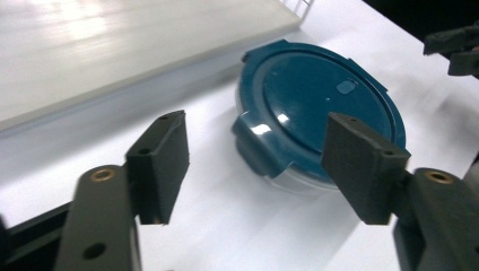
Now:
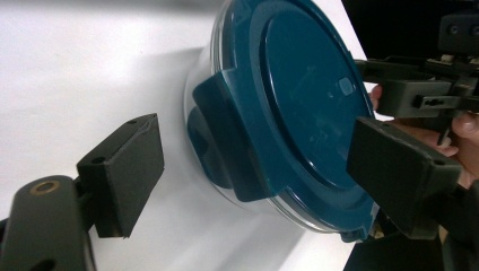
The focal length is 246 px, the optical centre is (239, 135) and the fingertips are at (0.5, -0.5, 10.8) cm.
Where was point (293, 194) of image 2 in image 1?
[308, 171]
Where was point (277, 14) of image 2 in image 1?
[272, 66]
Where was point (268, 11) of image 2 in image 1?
[266, 68]
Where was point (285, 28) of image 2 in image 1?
[280, 72]
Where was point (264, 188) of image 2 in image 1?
[279, 166]
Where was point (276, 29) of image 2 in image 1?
[272, 76]
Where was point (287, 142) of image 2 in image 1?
[295, 140]
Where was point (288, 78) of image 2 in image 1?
[286, 101]
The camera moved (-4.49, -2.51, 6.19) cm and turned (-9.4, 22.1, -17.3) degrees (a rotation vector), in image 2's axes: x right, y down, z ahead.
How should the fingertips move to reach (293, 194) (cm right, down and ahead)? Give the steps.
Match in image 1: (308, 171)
Lens distortion: small
Without the rotation = (308, 171) rotated by (9.4, -22.1, 17.3) degrees = (205, 134)
Parallax in x = 205 - 293 = -88 px
Pixels from centre = 205 - 239 = -34 px
Depth = (focal length * move right - pixels from centre * move ahead) / parallax = (246 * (-4.49) - (-34) * 6.19) / (-88) = (-1104.54 - (-210.46)) / (-88) = -894.08 / (-88) = 10.2 cm
Right of the camera = (x - centre x) * depth / focal length = (293 - 239) * 10.2 / 246 = 2.2 cm
Down from the camera = (y - centre y) * depth / focal length = (194 - 135) * 10.2 / 246 = 2.4 cm
Offset = (right, down, depth) - fingertips = (2.2, 2.4, 10.2) - (0.5, -0.5, 10.8) = (1.7, 2.9, -0.6) cm
Would the fingertips close on that exact spot? no
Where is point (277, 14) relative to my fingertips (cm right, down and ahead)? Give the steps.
Match in image 1: (272, 66)
Lens distortion: small
Without the rotation = (272, 66) rotated by (9.4, -22.1, 17.3) degrees = (203, 19)
Parallax in x = 203 - 277 = -74 px
Pixels from centre = 203 - 239 = -36 px
Depth = (focal length * move right - pixels from centre * move ahead) / parallax = (246 * (-4.49) - (-36) * 6.19) / (-74) = (-1104.54 - (-222.84)) / (-74) = -881.7 / (-74) = 11.9 cm
Right of the camera = (x - centre x) * depth / focal length = (277 - 239) * 11.9 / 246 = 1.8 cm
Down from the camera = (y - centre y) * depth / focal length = (14 - 135) * 11.9 / 246 = -5.9 cm
Offset = (right, down, depth) - fingertips = (1.8, -5.9, 11.9) - (0.5, -0.5, 10.8) = (1.3, -5.4, 1.1) cm
Would the fingertips close on that exact spot? no
